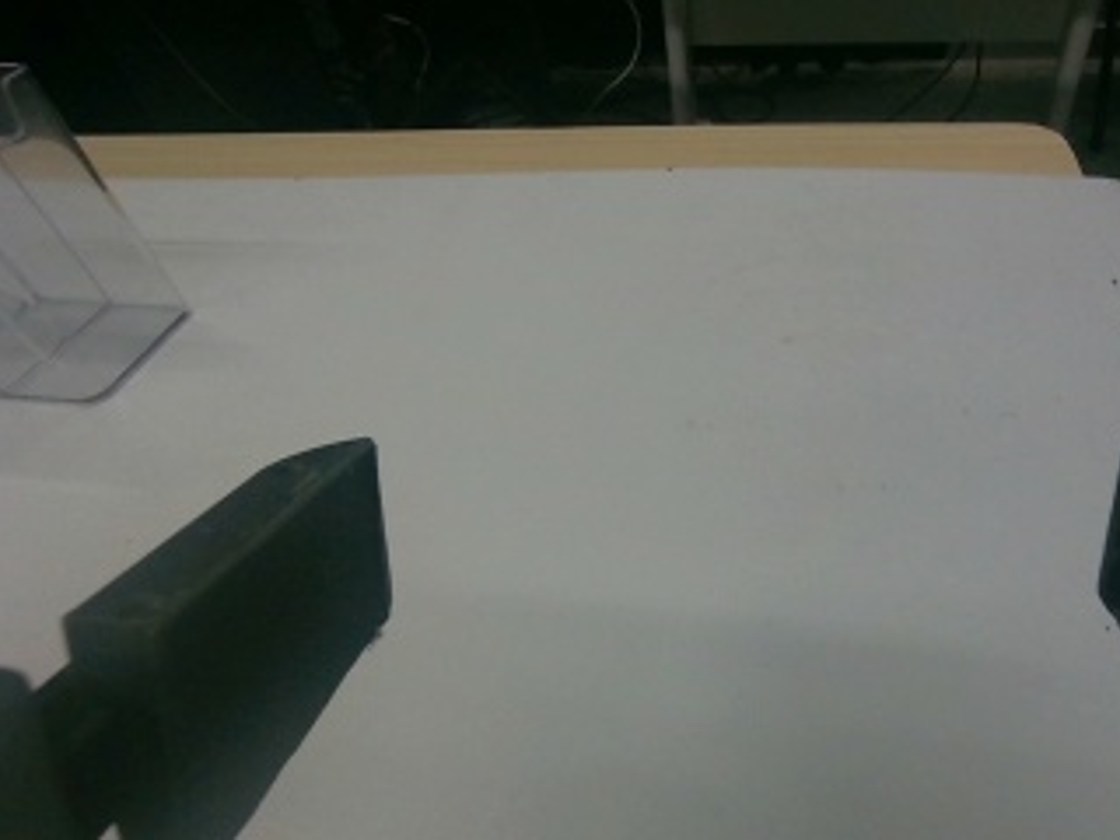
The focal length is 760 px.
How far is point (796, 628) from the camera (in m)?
0.20
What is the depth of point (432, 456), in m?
0.25
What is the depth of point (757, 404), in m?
0.25
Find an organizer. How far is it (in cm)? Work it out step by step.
Location: (26, 264)
Edges: (59, 113), (59, 400)
Apparent size = 400 − 113 = 287 px
Real size ≈ 10.1 cm
Depth = focal length × real size ÷ apparent size = 760 × 10.1 ÷ 287 = 26.7 cm
